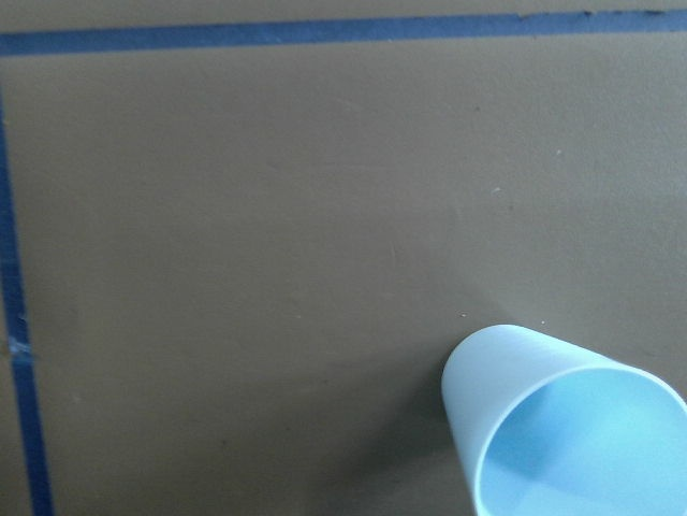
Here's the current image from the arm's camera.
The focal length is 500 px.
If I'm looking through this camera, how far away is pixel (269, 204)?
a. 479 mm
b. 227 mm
b.
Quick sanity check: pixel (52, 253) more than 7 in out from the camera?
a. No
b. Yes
b.
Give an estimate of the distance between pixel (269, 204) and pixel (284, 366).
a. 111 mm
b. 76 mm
b.
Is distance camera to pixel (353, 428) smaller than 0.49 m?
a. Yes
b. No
a.
